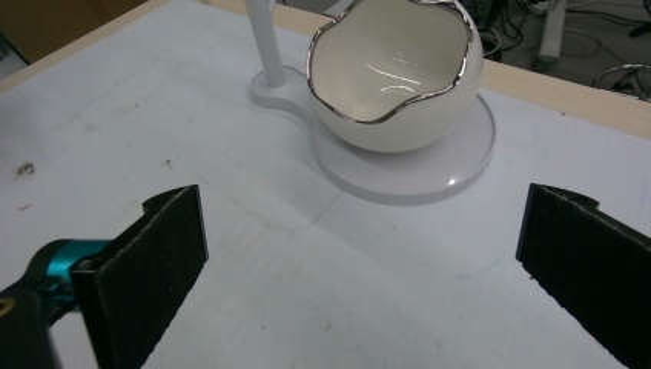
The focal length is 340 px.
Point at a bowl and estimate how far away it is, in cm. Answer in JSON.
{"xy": [396, 57], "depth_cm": 30.3}
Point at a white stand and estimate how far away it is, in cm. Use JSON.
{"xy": [416, 177], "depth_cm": 26.6}
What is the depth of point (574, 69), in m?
1.317
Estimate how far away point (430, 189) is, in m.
0.261
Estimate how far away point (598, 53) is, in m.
1.362
